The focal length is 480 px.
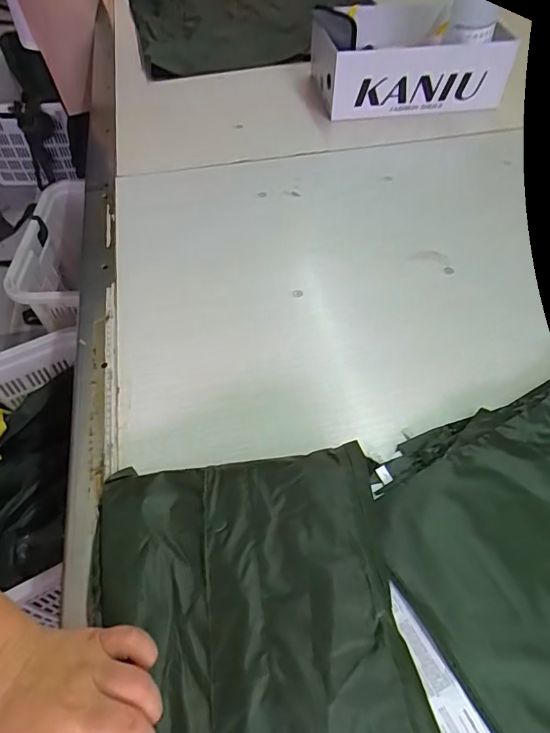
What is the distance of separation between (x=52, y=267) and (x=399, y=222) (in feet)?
3.740

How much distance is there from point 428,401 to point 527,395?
109mm

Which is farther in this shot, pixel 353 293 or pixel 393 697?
pixel 353 293

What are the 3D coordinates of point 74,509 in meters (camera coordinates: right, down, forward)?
(-0.193, 0.138, 0.464)

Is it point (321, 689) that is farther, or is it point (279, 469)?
point (279, 469)

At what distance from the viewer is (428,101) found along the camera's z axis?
3.422 feet

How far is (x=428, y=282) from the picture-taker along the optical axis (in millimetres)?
686

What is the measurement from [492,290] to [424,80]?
599 millimetres

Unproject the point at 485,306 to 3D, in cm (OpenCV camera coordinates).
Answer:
(28.5, -8.1, 65.4)

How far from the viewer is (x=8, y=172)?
7.070 feet

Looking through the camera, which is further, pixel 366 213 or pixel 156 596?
pixel 366 213

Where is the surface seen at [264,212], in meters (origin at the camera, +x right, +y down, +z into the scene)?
(-0.018, -0.256, 0.805)

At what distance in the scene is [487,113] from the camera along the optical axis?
108.0 cm

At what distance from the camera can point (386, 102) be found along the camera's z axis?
1041 mm

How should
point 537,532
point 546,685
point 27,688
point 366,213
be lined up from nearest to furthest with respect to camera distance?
point 27,688, point 546,685, point 537,532, point 366,213

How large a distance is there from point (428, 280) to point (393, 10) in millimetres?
845

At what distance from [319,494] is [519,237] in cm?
56.3

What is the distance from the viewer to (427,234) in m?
0.752

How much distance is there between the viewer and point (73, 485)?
0.481 meters

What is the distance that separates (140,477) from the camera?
0.459 meters

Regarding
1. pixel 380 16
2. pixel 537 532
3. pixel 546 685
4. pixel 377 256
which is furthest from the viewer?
pixel 380 16

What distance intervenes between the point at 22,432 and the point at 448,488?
97.0cm

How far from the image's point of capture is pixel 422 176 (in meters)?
0.879
